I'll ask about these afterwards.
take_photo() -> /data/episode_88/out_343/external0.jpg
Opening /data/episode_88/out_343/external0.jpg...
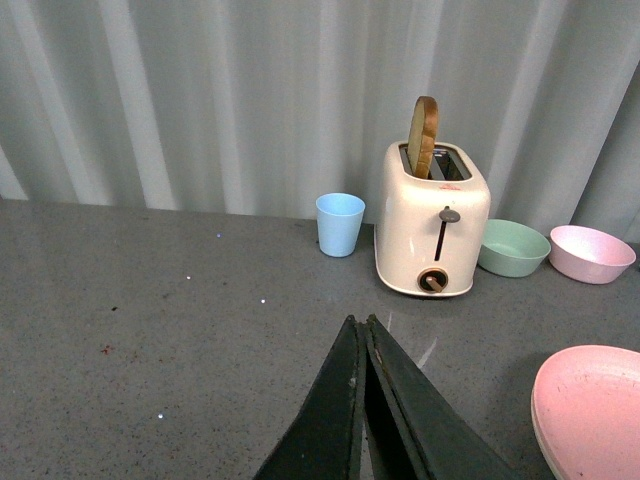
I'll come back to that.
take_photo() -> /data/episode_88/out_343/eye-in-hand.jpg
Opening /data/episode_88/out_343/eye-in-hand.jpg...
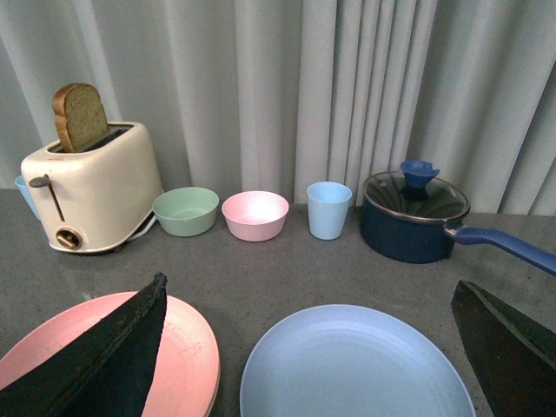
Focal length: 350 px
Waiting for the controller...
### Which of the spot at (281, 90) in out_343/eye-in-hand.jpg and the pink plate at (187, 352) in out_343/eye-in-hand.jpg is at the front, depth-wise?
The pink plate at (187, 352) in out_343/eye-in-hand.jpg

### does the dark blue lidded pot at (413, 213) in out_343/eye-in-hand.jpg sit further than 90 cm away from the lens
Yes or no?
No

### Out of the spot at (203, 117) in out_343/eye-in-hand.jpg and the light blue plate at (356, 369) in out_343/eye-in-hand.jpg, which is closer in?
The light blue plate at (356, 369) in out_343/eye-in-hand.jpg

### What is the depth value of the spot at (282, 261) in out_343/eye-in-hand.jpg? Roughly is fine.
55 cm

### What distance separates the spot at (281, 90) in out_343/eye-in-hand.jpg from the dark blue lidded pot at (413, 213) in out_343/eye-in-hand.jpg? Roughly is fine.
31 cm

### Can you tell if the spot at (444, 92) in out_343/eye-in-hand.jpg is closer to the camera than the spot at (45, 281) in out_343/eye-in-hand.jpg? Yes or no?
No

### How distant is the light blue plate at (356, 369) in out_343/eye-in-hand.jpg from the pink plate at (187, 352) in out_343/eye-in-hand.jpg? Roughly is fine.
19 cm

